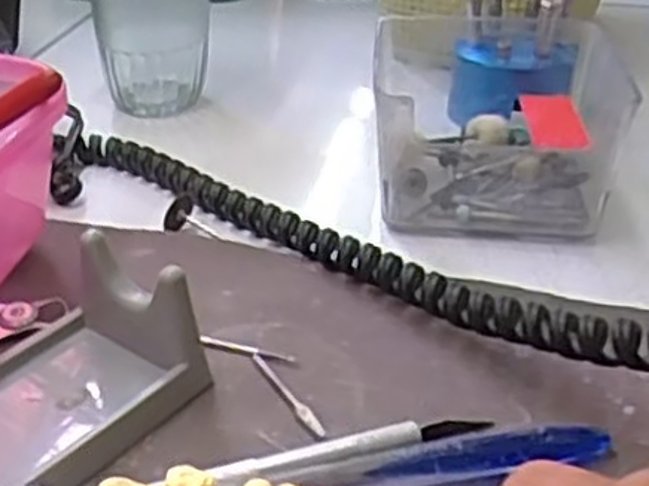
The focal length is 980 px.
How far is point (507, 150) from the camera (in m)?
0.39
